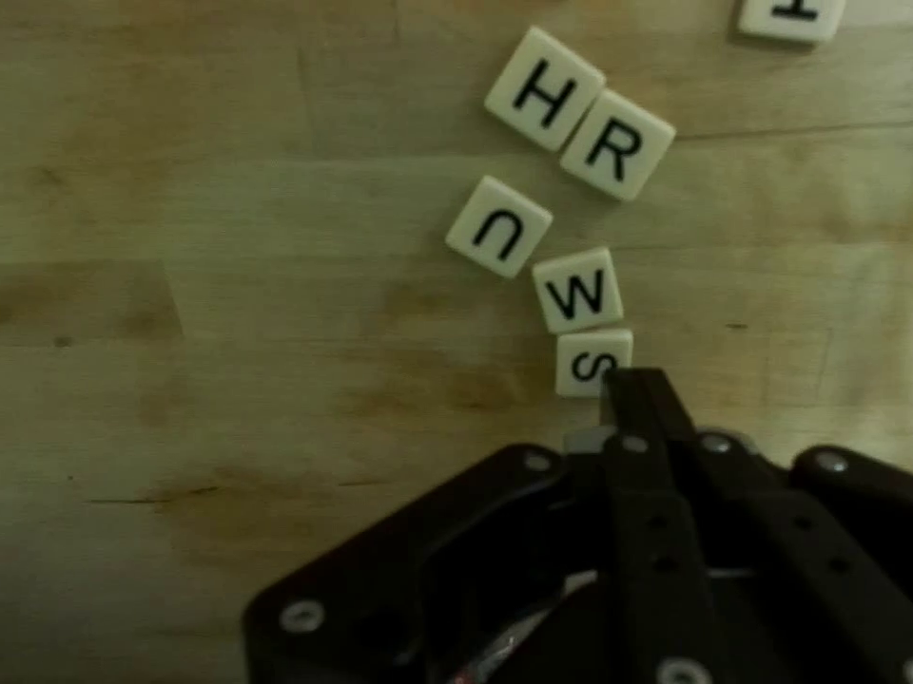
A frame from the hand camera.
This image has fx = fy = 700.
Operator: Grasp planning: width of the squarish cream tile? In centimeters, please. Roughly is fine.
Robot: 2
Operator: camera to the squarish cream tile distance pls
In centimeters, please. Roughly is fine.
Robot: 18
